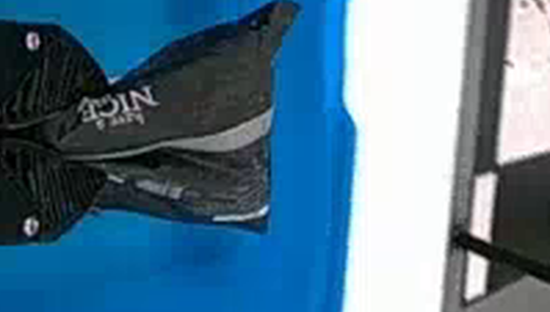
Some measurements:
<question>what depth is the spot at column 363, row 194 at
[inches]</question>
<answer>It's 16 in away.</answer>
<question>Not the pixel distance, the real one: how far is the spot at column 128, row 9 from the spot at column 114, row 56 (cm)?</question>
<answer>Around 2 cm, point to point.</answer>
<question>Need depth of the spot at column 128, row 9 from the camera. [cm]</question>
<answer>Roughly 28 cm from the viewpoint.</answer>
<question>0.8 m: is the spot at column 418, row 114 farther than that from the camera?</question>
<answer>No.</answer>
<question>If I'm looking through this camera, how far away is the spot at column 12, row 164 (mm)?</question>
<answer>It's roughly 157 mm from the lens.</answer>
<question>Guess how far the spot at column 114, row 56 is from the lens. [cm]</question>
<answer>28 cm or so.</answer>
